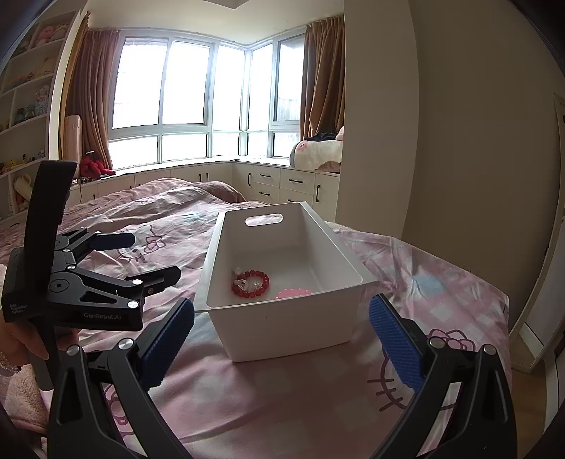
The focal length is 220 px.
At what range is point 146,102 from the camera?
1727mm

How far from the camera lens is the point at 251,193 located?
2.093 metres

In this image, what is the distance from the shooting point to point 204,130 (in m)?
2.400

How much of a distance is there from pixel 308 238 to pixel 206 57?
2.965m

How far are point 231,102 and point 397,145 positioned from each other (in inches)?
100.31

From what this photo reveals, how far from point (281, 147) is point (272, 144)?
0.142m

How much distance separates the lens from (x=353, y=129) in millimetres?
933

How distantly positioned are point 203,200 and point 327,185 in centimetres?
98.8

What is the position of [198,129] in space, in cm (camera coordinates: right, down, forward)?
(-104.3, -131.1, 233.2)

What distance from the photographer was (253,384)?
0.192 metres

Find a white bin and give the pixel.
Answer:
(283, 328)

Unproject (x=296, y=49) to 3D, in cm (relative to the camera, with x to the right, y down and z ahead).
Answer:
(17.4, -219.9, 187.6)

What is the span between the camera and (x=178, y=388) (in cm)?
17.3

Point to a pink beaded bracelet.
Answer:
(293, 292)

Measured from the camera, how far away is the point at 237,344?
209 millimetres

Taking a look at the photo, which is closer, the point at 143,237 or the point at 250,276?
the point at 250,276

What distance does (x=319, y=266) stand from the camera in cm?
36.1

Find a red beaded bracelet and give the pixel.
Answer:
(251, 284)

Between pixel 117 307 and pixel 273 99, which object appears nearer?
pixel 117 307

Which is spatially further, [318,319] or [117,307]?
[318,319]
